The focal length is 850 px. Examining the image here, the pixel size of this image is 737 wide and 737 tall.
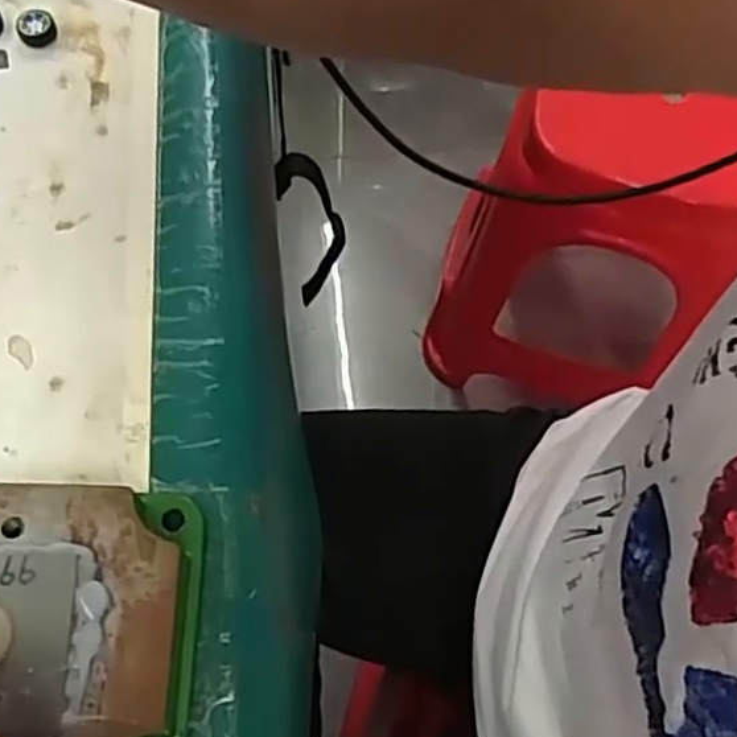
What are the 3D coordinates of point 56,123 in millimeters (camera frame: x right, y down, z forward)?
(-157, -123, 423)

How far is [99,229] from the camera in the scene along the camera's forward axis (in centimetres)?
40.2

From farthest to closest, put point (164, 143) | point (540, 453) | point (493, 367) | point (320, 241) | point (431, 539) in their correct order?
point (320, 241) → point (493, 367) → point (431, 539) → point (540, 453) → point (164, 143)

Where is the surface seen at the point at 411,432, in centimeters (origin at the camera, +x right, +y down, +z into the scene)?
(3.1, 4.7, 61.7)

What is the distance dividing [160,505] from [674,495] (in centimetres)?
19.3

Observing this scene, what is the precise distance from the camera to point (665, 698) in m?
0.268

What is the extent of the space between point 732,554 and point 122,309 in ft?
0.881

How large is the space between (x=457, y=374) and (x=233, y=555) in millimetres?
916

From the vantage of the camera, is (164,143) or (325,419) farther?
(325,419)

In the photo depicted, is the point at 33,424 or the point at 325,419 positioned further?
the point at 325,419

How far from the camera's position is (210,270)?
0.395 meters

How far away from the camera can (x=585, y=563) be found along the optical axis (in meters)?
0.371

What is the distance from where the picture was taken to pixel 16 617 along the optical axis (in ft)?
0.930

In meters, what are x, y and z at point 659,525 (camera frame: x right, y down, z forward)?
(0.095, 0.052, 0.282)

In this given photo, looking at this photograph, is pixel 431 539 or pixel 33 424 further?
pixel 431 539

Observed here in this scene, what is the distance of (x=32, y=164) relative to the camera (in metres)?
0.413

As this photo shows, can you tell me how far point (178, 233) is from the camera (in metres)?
0.403

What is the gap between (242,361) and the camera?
387 millimetres

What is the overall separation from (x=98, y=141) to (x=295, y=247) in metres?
0.927

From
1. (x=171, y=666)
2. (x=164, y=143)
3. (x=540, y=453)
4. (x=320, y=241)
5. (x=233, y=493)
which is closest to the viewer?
(x=171, y=666)

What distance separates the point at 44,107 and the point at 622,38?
0.294m

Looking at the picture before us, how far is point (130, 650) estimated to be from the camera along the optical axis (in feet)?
0.954

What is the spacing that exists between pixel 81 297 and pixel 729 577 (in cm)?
28.9
